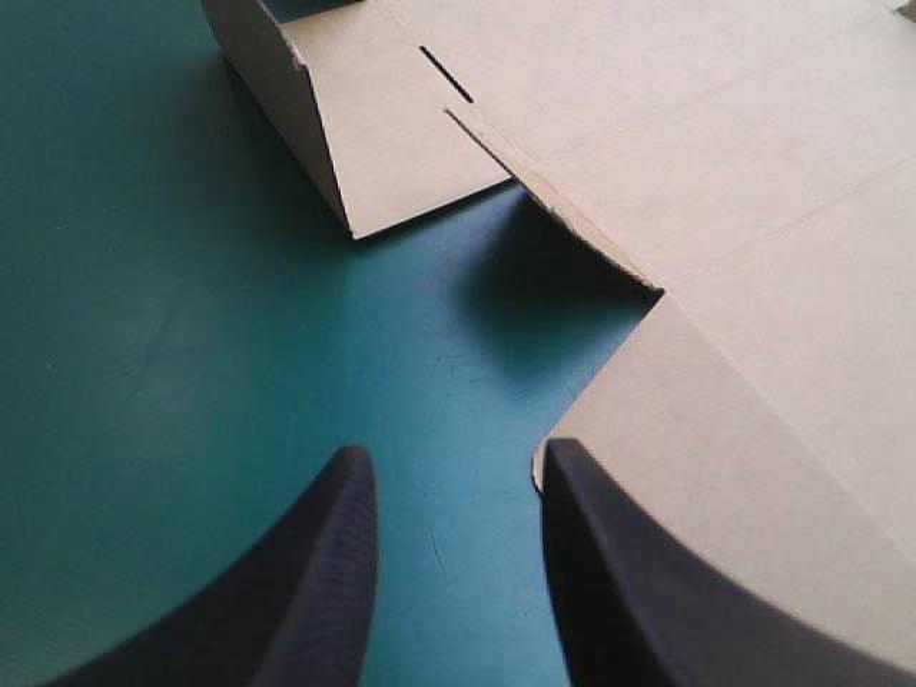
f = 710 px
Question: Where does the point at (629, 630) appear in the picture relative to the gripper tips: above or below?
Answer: below

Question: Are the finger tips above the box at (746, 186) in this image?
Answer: no

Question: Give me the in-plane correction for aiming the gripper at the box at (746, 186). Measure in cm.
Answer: right 14.7 centimeters; up 0.3 centimeters

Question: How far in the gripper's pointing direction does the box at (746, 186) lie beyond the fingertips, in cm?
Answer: 25.2 centimeters

